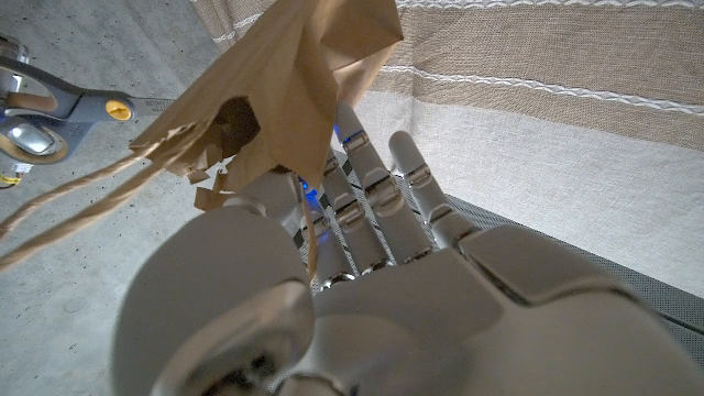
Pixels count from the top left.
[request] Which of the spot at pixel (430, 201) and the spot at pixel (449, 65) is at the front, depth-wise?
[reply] the spot at pixel (430, 201)
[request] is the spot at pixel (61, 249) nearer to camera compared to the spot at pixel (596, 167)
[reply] no
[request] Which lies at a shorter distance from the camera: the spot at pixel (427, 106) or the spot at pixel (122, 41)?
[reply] the spot at pixel (427, 106)
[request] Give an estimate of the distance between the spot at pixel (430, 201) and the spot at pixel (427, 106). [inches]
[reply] around 18.1 inches
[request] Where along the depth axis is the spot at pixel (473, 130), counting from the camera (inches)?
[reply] around 20.0 inches
